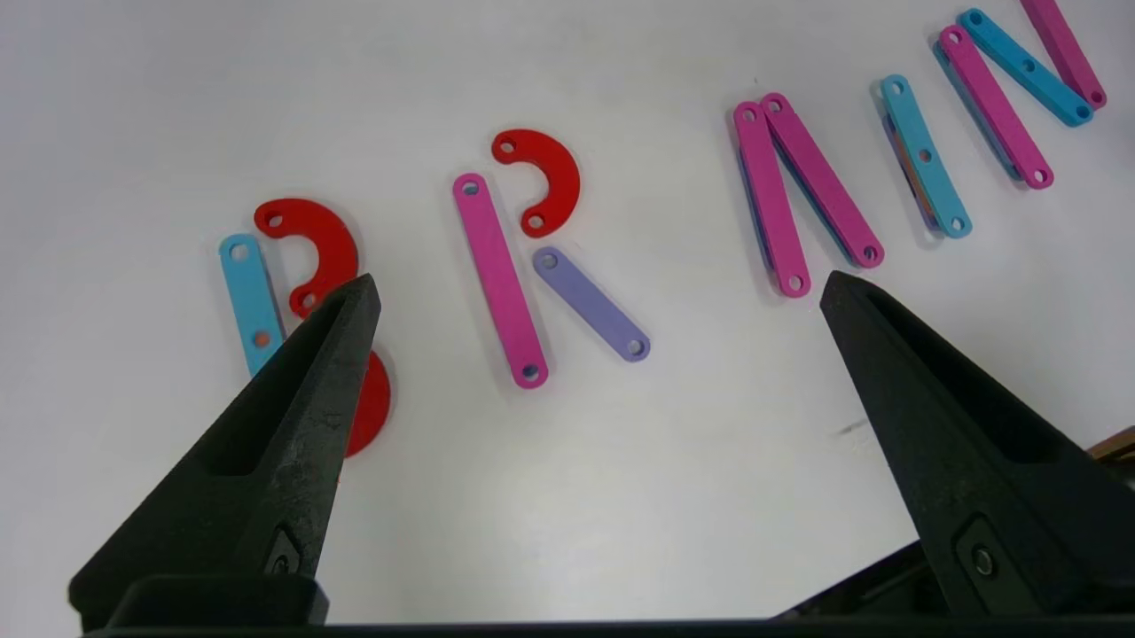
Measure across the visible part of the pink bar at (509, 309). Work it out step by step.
Actual size ≈ 13.0 cm
Endpoints: (464, 174), (535, 387)
Size in the image = √((535 - 464)² + (387 - 174)²) = 225 px
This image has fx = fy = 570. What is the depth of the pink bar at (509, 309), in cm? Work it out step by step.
Depth = focal length × actual size / size in the image = 570 × 13.0 / 225 = 32.9 cm
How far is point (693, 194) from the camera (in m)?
0.360
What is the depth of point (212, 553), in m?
0.065
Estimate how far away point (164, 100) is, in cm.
33.4
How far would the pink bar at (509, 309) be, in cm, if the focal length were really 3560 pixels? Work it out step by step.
Depth = focal length × actual size / size in the image = 3560 × 13.0 / 225 = 205.7 cm
